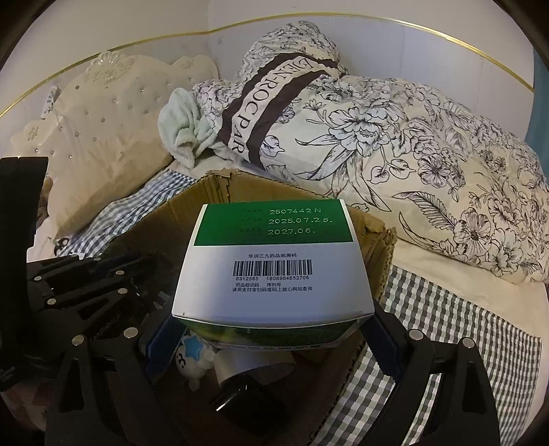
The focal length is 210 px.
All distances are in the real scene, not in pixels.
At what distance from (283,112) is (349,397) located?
1.548ft

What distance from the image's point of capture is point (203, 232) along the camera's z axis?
4.44 inches

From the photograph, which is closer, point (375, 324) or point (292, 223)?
point (375, 324)

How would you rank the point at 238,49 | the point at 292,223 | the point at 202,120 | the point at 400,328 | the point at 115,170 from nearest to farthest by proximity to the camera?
the point at 400,328, the point at 292,223, the point at 115,170, the point at 202,120, the point at 238,49

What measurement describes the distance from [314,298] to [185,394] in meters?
0.231

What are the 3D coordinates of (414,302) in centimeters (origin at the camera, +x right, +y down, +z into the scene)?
(22.1, 12.2, 26.4)

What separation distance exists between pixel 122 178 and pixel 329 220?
55.8cm

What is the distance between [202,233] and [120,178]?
508 mm

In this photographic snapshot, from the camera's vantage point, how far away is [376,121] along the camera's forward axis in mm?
335

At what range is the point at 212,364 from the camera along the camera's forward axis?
181 mm

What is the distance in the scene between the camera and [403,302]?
268 mm

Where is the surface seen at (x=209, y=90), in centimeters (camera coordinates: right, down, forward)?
(-17.6, -36.0, 47.7)

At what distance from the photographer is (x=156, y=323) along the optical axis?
0.244 feet

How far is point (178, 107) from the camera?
554 mm

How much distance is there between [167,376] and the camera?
0.615 ft

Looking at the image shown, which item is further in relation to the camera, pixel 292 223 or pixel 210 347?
pixel 210 347

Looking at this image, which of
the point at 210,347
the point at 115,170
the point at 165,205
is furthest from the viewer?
the point at 115,170

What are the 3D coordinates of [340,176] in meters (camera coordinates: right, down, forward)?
(0.115, -0.082, 0.350)

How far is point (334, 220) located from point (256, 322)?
0.225 ft

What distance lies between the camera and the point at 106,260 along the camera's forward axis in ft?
0.439

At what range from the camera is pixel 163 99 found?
1.043m

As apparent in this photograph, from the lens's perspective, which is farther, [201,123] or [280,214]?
[201,123]

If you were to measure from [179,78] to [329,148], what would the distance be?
1311 millimetres
